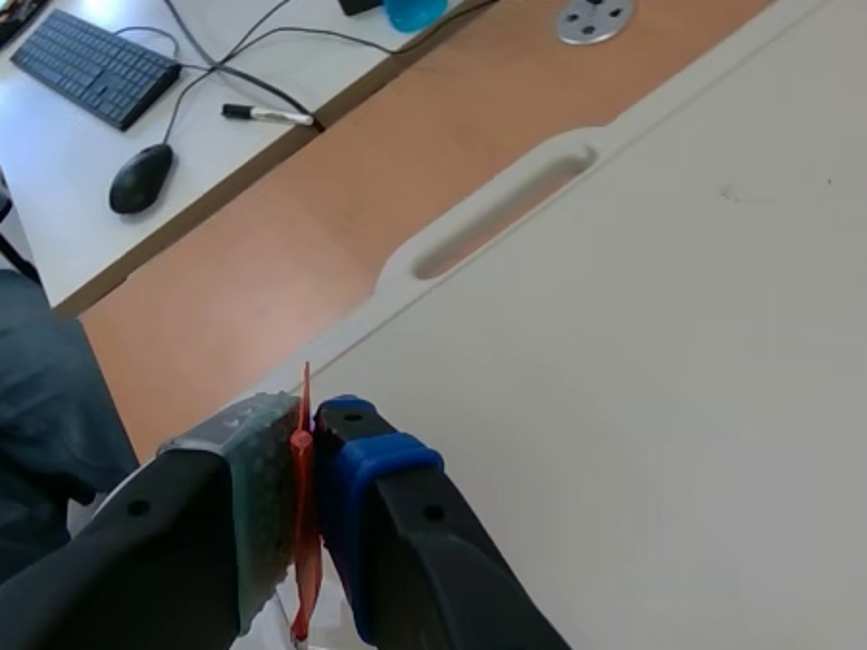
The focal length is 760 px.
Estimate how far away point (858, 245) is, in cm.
28.1
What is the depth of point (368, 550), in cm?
10.4
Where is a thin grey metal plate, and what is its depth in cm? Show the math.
Location: (587, 22)
Edge pixels: (558, 27), (633, 9)
Size in the image = √((633 − 558)² + (27 − 9)²) = 77 px
Physical size ≈ 7.1 cm
Depth = focal length × physical size ÷ size in the image = 760 × 7.1 ÷ 77 = 70.1 cm
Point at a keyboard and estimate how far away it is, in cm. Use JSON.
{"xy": [99, 70], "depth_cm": 101.2}
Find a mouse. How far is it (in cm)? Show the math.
Location: (137, 185)
Edge pixels: (113, 210), (172, 151)
Size in the image = √((172 − 113)² + (210 − 151)²) = 83 px
Physical size ≈ 9.5 cm
Depth = focal length × physical size ÷ size in the image = 760 × 9.5 ÷ 83 = 87.0 cm
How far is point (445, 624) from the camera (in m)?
0.070
